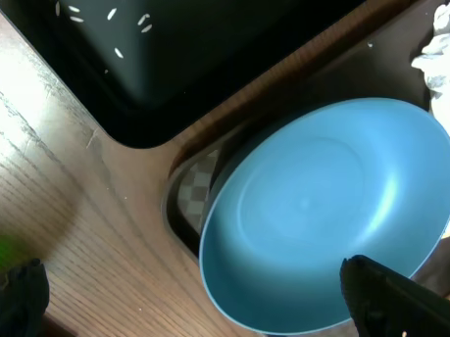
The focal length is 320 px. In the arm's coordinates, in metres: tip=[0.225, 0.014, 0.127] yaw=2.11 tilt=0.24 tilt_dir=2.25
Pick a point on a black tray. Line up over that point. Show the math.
Black tray: at (227, 28)
Spot straight below the gripper: (149, 149)
Error right in the picture ≈ 0.056 m
Error up in the picture ≈ 0.063 m
Picture right, in the arm's axes = (cos(yaw), sin(yaw)) = (cos(2.11), sin(2.11)) = (-0.513, 0.858)
Picture up, in the arm's axes = (-sin(yaw), cos(yaw)) = (-0.858, -0.513)
Move = error right * picture right + error up * picture up = 0.056 * (-0.513, 0.858) + 0.063 * (-0.858, -0.513) = (-0.083, 0.016) m
Target = tip + move = (0.225, 0.014) + (-0.083, 0.016) = (0.142, 0.030) m
Length of the move = sqrt((-0.083)^2 + 0.016^2) = 0.085 m
Lined up before the move (within 0.02 m)? 0.085 >= 0.02, so no
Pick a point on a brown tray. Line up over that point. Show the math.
Brown tray: at (372, 72)
Spot straight below the gripper: (149, 149)
Error right in the picture ≈ 0.169 m
Error up in the picture ≈ 0.034 m
Picture right, in the arm's axes = (cos(yaw), sin(yaw)) = (cos(2.11), sin(2.11)) = (-0.513, 0.858)
Picture up, in the arm's axes = (-sin(yaw), cos(yaw)) = (-0.858, -0.513)
Move = error right * picture right + error up * picture up = 0.169 * (-0.513, 0.858) + 0.034 * (-0.858, -0.513) = (-0.116, 0.128) m
Target = tip + move = (0.225, 0.014) + (-0.116, 0.128) = (0.109, 0.142) m
Length of the move = sqrt((-0.116)^2 + 0.128^2) = 0.173 m
Lined up before the move (within 0.02 m)? 0.173 >= 0.02, so no
